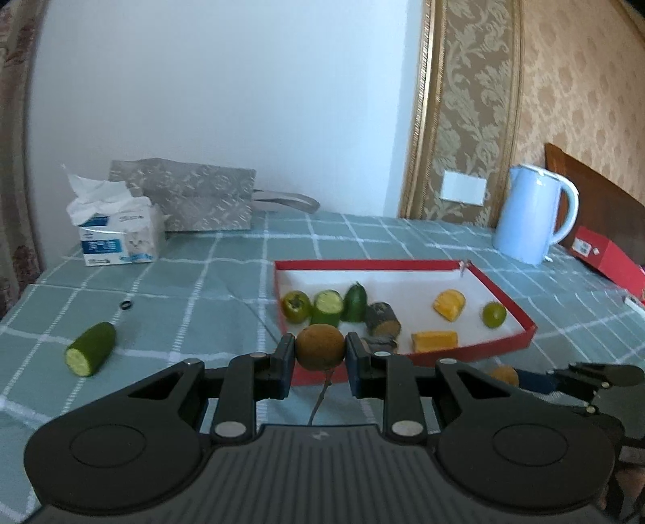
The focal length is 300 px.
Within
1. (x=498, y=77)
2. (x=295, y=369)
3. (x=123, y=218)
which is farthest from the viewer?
(x=498, y=77)

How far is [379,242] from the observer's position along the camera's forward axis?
0.601 m

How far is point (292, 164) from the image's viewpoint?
2.714 ft

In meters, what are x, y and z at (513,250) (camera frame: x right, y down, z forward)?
(0.474, -0.043, 0.630)

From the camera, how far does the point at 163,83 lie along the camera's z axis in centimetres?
64.6

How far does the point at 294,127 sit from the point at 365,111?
215 mm

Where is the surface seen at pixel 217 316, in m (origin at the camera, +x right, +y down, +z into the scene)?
(-0.118, 0.055, 0.332)

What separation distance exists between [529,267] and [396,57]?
0.697m

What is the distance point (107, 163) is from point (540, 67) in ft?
5.113

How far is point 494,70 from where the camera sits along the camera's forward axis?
685 mm

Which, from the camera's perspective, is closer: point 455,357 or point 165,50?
point 455,357

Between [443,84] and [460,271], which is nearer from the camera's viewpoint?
[460,271]

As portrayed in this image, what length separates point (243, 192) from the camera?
54.9cm

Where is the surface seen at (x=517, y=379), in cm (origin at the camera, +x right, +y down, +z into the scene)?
(18.4, 10.4, 22.5)

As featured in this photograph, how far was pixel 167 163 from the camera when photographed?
1.610ft

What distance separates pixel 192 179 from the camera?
50.9 cm

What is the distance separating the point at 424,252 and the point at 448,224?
283mm

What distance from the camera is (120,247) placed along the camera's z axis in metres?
0.390

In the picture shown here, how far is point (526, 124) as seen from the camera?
82.7 cm

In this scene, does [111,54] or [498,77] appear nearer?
[111,54]

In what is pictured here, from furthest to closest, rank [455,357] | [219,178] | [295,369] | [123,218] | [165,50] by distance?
[165,50]
[219,178]
[123,218]
[455,357]
[295,369]

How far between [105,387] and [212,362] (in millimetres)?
112

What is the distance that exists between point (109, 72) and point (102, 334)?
2.731 ft
